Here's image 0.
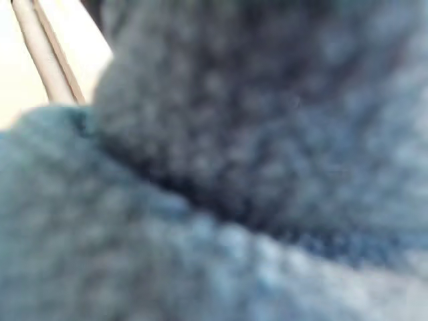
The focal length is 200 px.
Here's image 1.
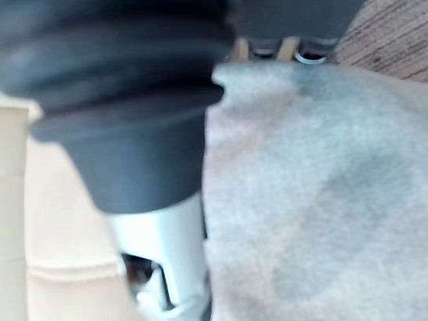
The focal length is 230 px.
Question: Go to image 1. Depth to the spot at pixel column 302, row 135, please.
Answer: Roughly 128mm.

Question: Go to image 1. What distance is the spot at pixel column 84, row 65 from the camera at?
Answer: 61mm.

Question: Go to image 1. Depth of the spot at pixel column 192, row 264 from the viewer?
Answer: I'd estimate 98mm.

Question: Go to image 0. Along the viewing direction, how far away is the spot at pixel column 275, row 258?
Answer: Maybe 45mm.

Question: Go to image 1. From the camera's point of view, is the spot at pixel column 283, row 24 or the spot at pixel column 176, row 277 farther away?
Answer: The spot at pixel column 176, row 277 is more distant.

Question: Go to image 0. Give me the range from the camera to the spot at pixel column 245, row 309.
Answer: About 39mm.

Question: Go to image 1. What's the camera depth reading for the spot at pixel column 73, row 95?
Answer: 68mm.

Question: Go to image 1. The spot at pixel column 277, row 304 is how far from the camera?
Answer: Around 126mm.

